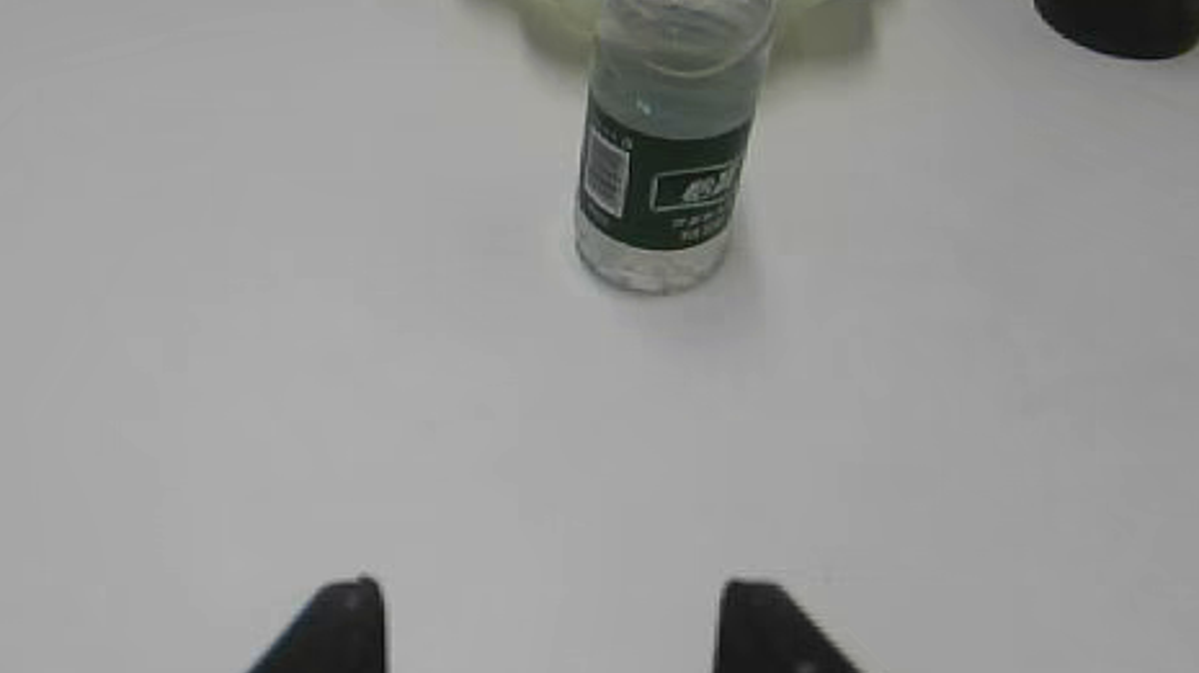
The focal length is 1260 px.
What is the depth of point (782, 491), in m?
0.42
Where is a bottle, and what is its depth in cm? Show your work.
Position in the image: (682, 50)
Endpoints: (600, 29), (764, 62)
Size in pixels = √((764 - 600)² + (62 - 29)²) = 167 px
Physical size ≈ 5.4 cm
Distance = focal length × physical size / size in pixels = 1260 × 5.4 / 167 = 40.7 cm
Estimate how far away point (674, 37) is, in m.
0.40
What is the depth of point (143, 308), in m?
0.46
